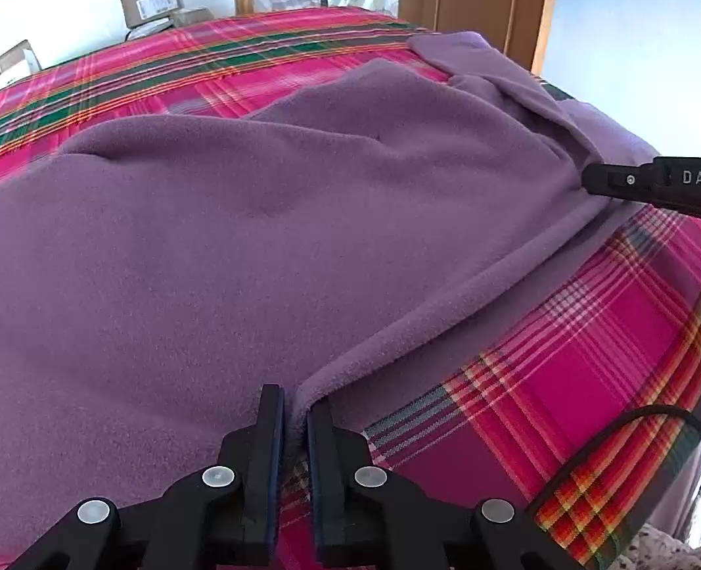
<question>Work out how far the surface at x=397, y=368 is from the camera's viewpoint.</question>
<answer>14.0 cm</answer>
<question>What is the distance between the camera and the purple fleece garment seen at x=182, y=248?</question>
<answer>15.4 cm</answer>
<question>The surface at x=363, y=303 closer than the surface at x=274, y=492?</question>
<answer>No</answer>
